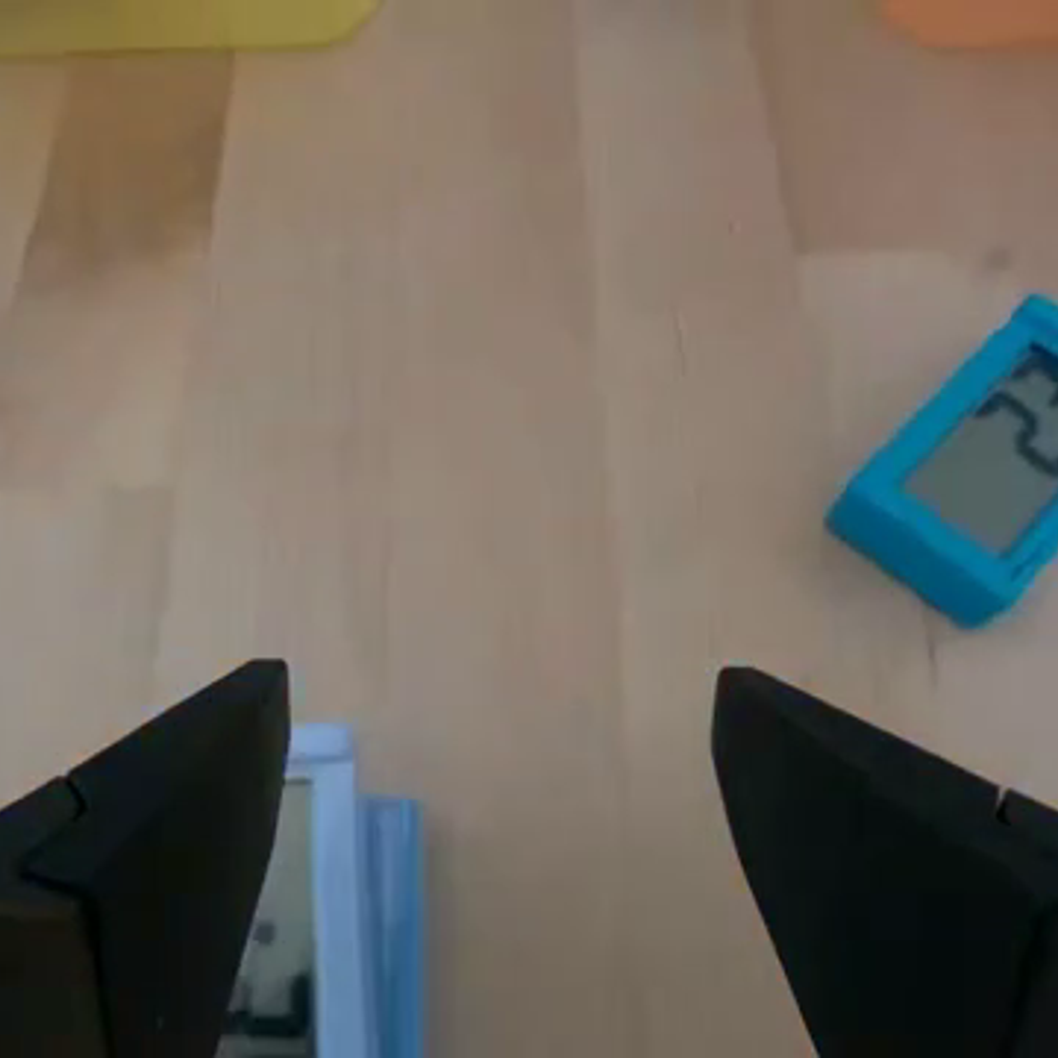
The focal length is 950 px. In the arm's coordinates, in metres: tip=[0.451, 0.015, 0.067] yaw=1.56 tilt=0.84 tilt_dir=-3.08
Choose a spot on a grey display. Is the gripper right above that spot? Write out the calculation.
Grey display: pixel (1018, 451)
Where the gripper would land: (497, 826)
Offset right in the image ≈ 0.102 m
Offset up in the image ≈ 0.064 m
Image right, in the arm's axes = (cos(yaw), sin(yaw)) = (cos(1.56), sin(1.56)) = (0.011, 1.000)
Image up, in the arm's axes = (-sin(yaw), cos(yaw)) = (-1.000, 0.011)
Move = offset right × image right + offset up × image up = 0.102 × (0.011, 1.000) + 0.064 × (-1.000, 0.011) = (-0.063, 0.103) m
New position = tip + move = (0.451, 0.015) + (-0.063, 0.103) = (0.388, 0.118) m
Distance to move = √((-0.063)² + 0.103²) = 0.121 m
Lined up (within 0.02 m)? 0.121 ≥ 0.02, so no
